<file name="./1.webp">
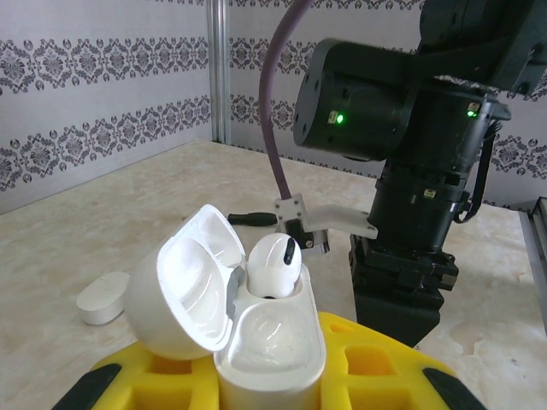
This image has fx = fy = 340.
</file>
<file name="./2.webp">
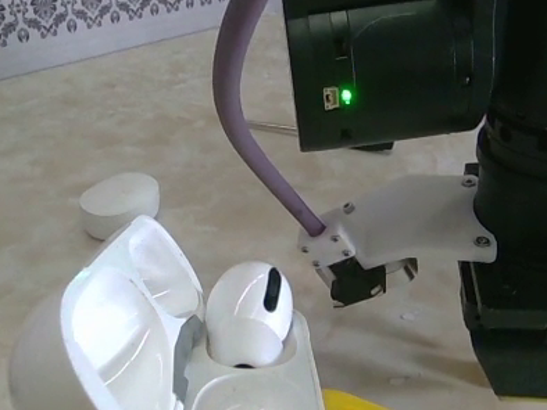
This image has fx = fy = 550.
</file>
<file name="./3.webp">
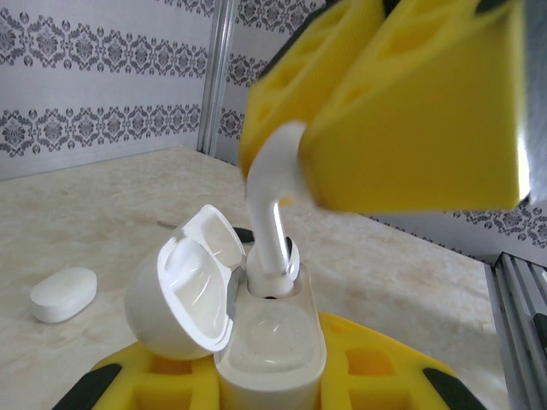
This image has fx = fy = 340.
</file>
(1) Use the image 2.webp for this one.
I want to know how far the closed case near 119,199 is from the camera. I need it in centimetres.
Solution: 36.0 centimeters
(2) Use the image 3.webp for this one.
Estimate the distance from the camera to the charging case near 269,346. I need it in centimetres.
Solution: 6.5 centimeters
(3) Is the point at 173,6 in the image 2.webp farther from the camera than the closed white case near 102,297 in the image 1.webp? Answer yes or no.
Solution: yes
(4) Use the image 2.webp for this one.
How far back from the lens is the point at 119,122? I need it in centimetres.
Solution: 51.2 centimeters
